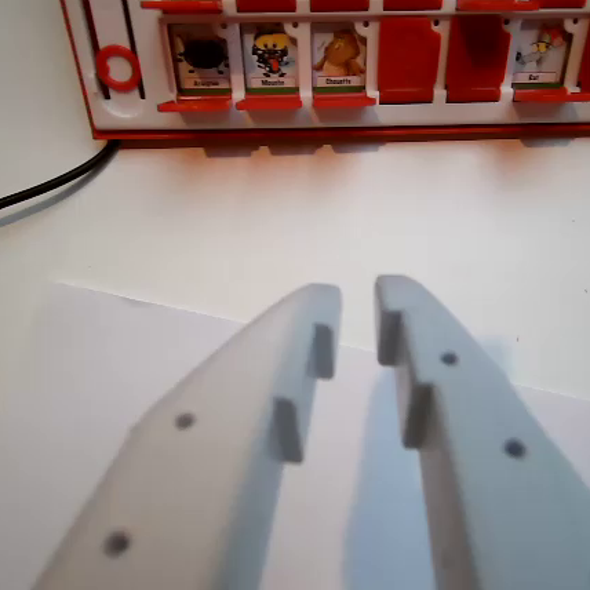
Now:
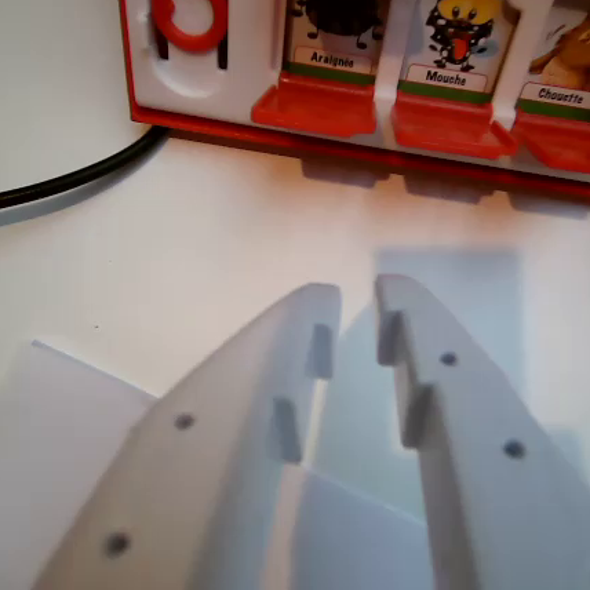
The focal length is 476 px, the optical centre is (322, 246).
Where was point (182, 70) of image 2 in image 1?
[119, 103]
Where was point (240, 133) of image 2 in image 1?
[160, 135]
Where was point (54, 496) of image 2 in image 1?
[74, 370]
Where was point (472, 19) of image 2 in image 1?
[275, 47]
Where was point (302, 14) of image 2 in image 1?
[182, 60]
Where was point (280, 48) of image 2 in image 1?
[174, 81]
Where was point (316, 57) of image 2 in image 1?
[196, 83]
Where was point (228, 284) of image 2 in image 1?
[168, 227]
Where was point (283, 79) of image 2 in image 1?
[179, 98]
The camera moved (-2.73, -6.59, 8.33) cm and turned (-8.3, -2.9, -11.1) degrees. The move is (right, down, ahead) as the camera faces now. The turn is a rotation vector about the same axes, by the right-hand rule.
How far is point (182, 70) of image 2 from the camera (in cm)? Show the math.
Same point in image 1: (119, 103)
Lens distortion: small
Without the rotation = (119, 103) rotated by (8.3, 2.9, 11.1) degrees = (174, -9)
Parallax in y = -9 − 70 = -79 px
Pixels from centre = -9 − 246 = -255 px
Depth = (focal length × move down − pixels from centre × move ahead) ÷ parallax = (476 × (-6.59) − (-255) × 8.33) ÷ (-79) = (-3136.84 − (-2124.15)) ÷ (-79) = -1012.69 ÷ (-79) = 12.8 cm
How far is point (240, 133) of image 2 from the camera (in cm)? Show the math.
Same point in image 1: (160, 135)
Lens distortion: small
Without the rotation = (160, 135) rotated by (8.3, 2.9, 11.1) degrees = (211, 33)
Parallax in y = 33 − 133 = -100 px
Pixels from centre = 33 − 246 = -213 px
Depth = (focal length × move down − pixels from centre × move ahead) ÷ parallax = (476 × (-6.59) − (-213) × 8.33) ÷ (-100) = (-3136.84 − (-1774.29)) ÷ (-100) = -1362.55 ÷ (-100) = 13.6 cm
